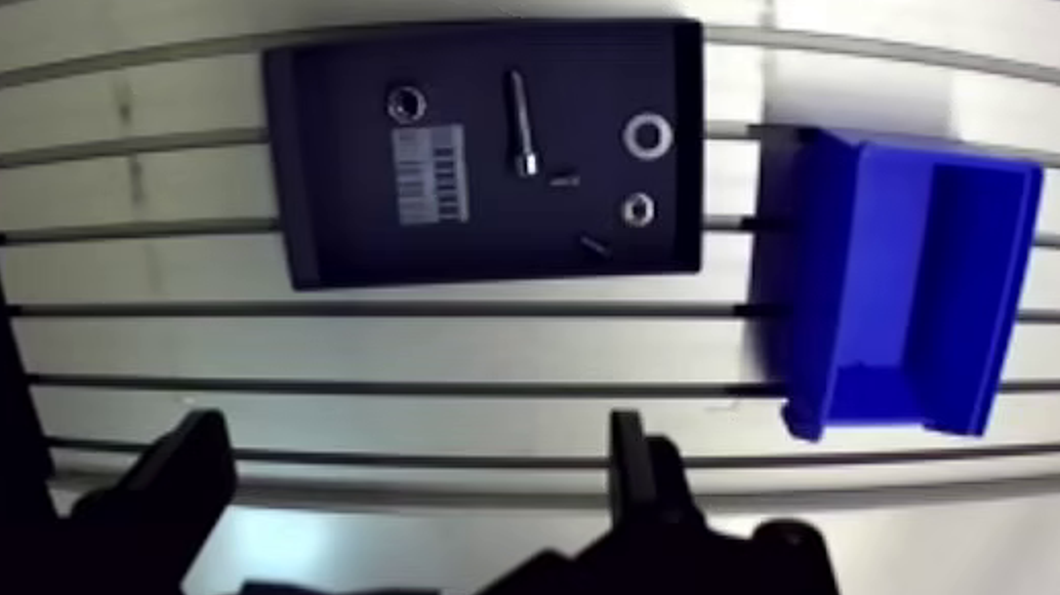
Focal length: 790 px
[request] Tell me if the white label at column 427, row 148 is wider than 5 centimeters. True or false?
[reply] False
[request] At what distance from the camera does the white label at column 427, row 148 appear? Roughly is fine. Tell me briefly.
[reply] Roughly 38 centimeters.
[request] Distance of the blue bin at column 915, row 218 from the lens? Roughly is fine. Tell me briefly.
[reply] Somewhere near 40 centimeters.
